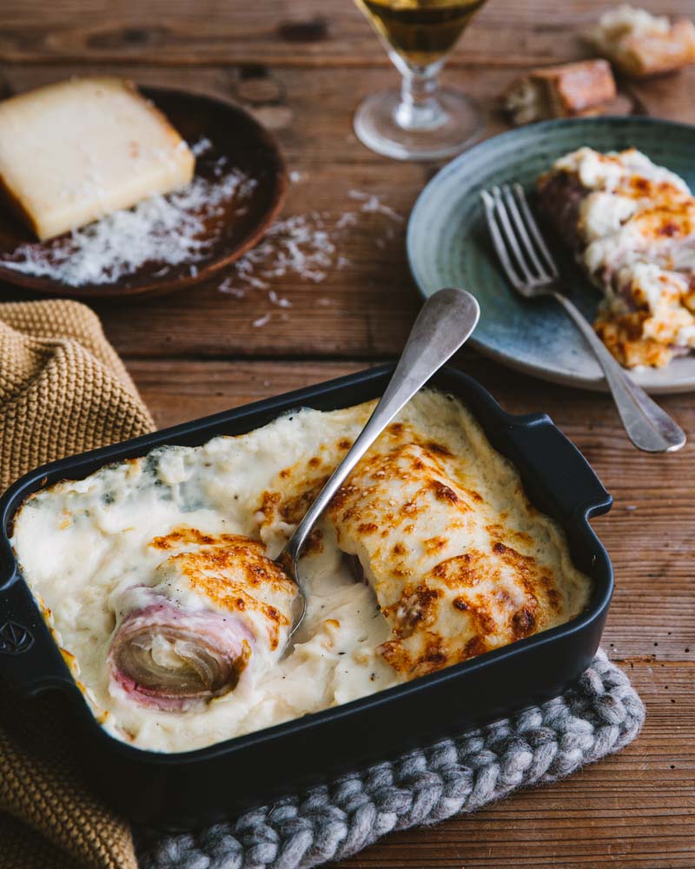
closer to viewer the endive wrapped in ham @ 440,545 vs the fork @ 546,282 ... The endive wrapped in ham.
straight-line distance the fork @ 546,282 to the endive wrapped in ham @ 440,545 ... 10.0 inches.
